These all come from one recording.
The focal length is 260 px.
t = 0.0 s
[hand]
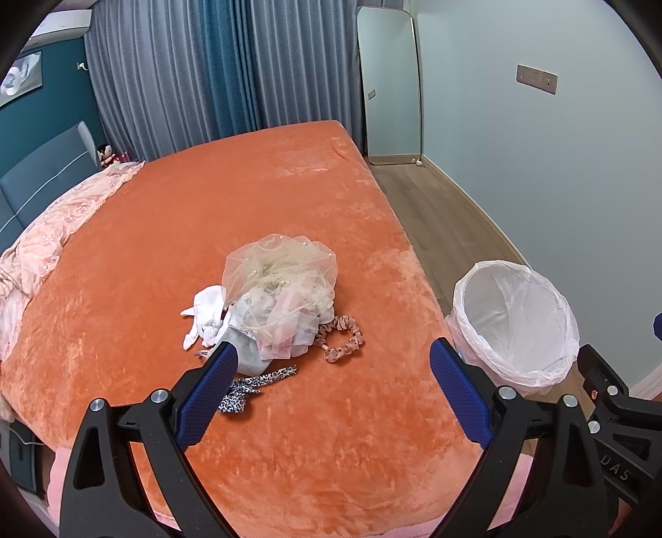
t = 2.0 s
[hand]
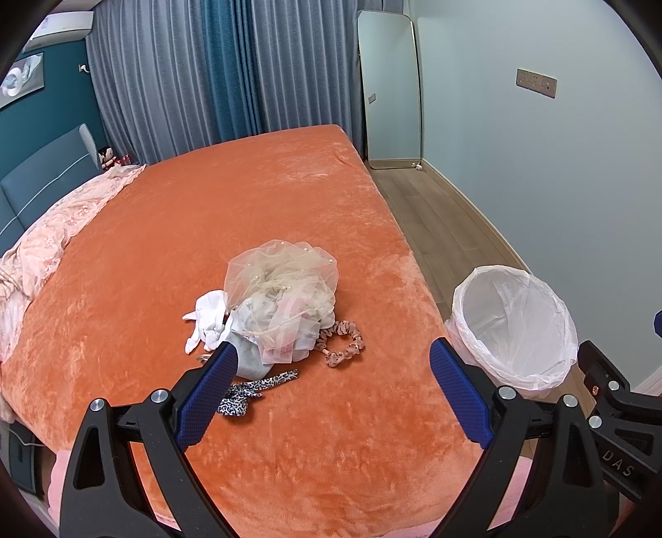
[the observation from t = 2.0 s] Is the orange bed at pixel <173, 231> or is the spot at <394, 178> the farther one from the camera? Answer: the spot at <394, 178>
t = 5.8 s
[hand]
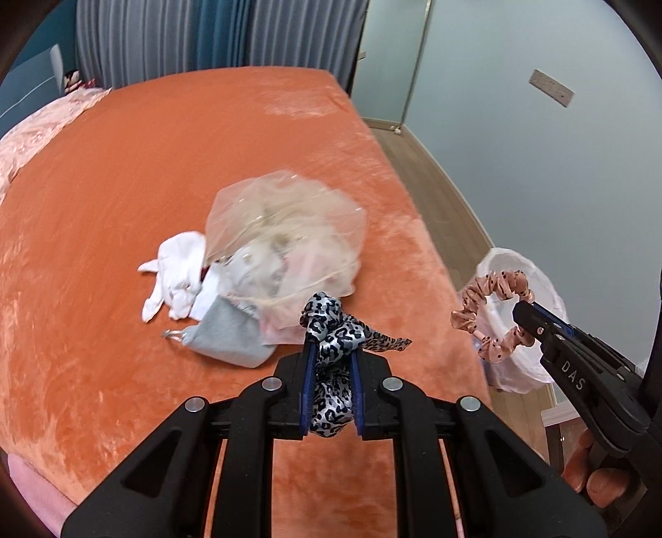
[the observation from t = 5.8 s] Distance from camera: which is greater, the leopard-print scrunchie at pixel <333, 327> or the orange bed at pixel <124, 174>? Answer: the orange bed
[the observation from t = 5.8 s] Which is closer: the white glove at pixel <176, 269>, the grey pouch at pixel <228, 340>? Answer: the grey pouch
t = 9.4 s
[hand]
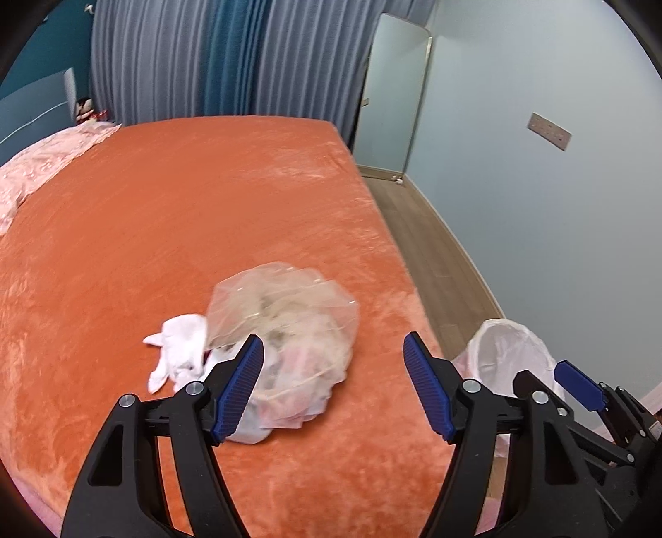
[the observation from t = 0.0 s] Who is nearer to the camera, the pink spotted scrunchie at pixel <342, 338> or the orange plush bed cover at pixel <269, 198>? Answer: the pink spotted scrunchie
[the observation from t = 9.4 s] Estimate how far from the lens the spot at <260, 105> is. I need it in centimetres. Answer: about 154.6 cm
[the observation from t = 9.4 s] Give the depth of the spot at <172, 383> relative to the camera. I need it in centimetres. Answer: about 25.6 cm
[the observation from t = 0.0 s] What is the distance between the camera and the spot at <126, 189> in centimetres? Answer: about 105.6 cm
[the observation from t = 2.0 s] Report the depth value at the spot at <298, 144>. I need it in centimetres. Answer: about 112.3 cm
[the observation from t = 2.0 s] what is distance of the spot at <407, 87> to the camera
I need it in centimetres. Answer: about 165.7 cm
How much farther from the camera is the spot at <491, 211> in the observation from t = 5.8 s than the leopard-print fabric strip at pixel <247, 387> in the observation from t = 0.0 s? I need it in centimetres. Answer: 82.2 cm
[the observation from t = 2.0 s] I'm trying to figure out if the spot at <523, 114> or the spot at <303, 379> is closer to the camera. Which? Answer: the spot at <303, 379>
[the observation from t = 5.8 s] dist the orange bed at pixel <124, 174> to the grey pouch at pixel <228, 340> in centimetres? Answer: about 47.0 cm
